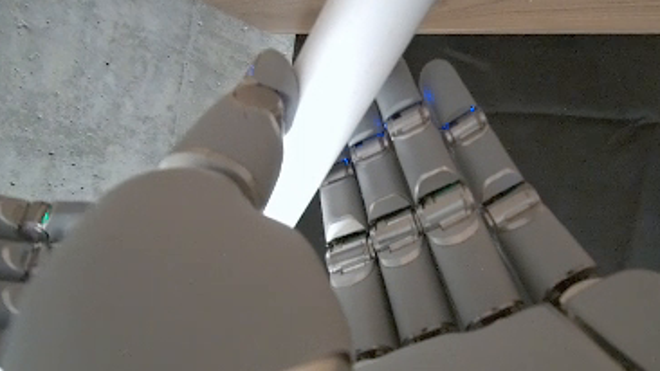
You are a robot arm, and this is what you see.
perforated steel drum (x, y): not in the image
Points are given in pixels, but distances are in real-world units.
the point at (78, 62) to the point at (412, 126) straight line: 75cm
